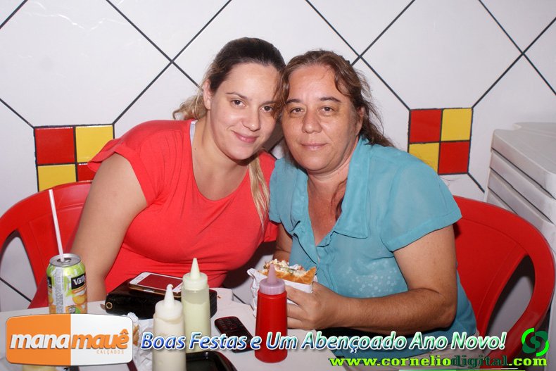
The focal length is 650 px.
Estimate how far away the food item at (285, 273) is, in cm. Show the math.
Edges: (263, 266), (315, 277)
Actual size across the view ≈ 9.7 cm
Apparent size = √((315 - 263)² + (277 - 266)²) = 53 px
Distance from the camera = focal length · actual size / apparent size = 650 · 9.7 / 53 = 119.0 cm
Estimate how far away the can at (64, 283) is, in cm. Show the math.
Edges: (65, 253), (67, 313)
Actual size across the view ≈ 10.9 cm
Apparent size = √((67 - 65)² + (313 - 253)²) = 60 px
Distance from the camera = focal length · actual size / apparent size = 650 · 10.9 / 60 = 118.1 cm
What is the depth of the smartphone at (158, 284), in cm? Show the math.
Edges: (128, 281), (181, 291)
Actual size across the view ≈ 10.3 cm
Apparent size = √((181 - 128)² + (291 - 281)²) = 54 px
Distance from the camera = focal length · actual size / apparent size = 650 · 10.3 / 54 = 124.0 cm
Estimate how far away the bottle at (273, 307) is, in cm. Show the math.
Edges: (271, 264), (270, 363)
Actual size across the view ≈ 15.2 cm
Apparent size = √((271 - 270)² + (363 - 264)²) = 99 px
Distance from the camera = focal length · actual size / apparent size = 650 · 15.2 / 99 = 99.8 cm
